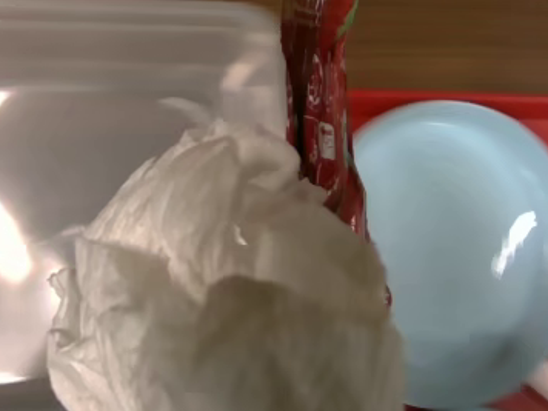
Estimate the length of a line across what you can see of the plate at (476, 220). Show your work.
Real size ~ 17.8 cm
Opposite edges: (449, 102), (512, 390)
Size in pixels = sqrt((512 - 449)**2 + (390 - 102)**2) = 295 px
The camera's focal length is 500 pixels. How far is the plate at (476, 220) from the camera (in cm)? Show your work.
Depth = focal length * real size / size in pixels = 500 * 17.8 / 295 = 30.2 cm
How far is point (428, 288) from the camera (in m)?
0.314
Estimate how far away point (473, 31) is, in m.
0.333
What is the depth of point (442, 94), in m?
0.310
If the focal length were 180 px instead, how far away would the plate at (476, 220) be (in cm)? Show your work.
Depth = focal length * real size / size in pixels = 180 * 17.8 / 295 = 10.9 cm
